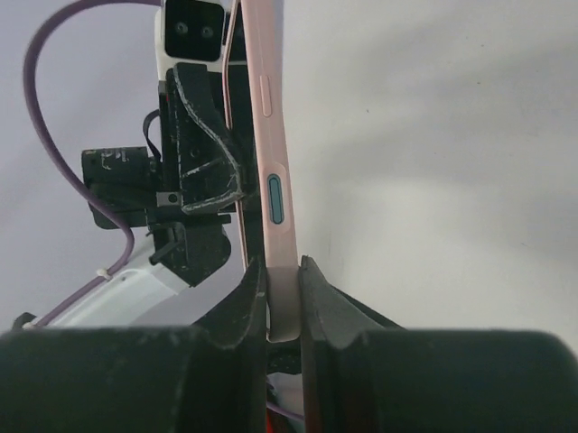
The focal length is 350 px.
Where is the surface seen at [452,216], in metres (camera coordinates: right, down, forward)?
(0.166, -0.005, 0.360)

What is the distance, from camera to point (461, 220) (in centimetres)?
35.0

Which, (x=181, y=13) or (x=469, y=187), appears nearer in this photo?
(x=181, y=13)

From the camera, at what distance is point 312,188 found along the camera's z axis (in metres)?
0.63

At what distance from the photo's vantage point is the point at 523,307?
11.76 inches

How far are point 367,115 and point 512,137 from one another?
209mm

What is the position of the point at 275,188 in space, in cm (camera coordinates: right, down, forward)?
(-0.6, -1.2, 13.0)

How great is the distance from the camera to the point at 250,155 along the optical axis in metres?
0.19

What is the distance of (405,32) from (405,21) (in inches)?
0.47

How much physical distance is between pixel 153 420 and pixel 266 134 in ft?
0.38

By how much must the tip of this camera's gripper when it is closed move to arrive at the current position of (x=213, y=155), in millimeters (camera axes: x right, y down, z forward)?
(-46, -58, 67)

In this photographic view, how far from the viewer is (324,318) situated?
0.08 metres

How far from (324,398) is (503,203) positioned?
1.031 ft

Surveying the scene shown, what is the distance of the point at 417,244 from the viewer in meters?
0.41

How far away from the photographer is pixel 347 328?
74 millimetres

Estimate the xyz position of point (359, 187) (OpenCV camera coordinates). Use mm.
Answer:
(99, -48, 500)

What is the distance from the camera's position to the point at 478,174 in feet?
1.08

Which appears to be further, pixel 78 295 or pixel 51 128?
pixel 51 128

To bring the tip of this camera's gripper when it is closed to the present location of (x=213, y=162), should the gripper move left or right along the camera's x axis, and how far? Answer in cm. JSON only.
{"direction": "left", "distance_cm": 4.5}

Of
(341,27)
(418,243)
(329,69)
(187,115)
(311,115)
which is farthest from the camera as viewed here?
(311,115)

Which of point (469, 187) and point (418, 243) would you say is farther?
point (418, 243)

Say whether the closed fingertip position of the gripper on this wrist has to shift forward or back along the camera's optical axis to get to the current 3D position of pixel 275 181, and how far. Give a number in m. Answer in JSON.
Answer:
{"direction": "back", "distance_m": 0.019}

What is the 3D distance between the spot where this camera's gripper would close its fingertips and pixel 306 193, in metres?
0.51

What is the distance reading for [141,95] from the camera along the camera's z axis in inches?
27.10

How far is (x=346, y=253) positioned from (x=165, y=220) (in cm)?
30.0

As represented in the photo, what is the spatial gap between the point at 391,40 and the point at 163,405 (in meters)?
0.48

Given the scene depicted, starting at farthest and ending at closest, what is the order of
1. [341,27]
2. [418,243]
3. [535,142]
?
1. [341,27]
2. [418,243]
3. [535,142]
